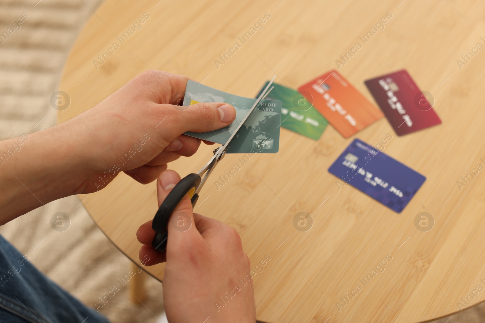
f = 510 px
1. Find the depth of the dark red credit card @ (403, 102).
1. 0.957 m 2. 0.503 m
2
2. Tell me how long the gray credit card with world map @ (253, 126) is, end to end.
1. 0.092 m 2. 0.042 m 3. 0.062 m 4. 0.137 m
1
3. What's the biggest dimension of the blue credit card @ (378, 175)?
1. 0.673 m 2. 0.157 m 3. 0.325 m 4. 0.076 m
4
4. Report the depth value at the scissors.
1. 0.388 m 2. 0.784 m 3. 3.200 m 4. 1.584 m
1
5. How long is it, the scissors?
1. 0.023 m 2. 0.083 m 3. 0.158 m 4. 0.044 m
3
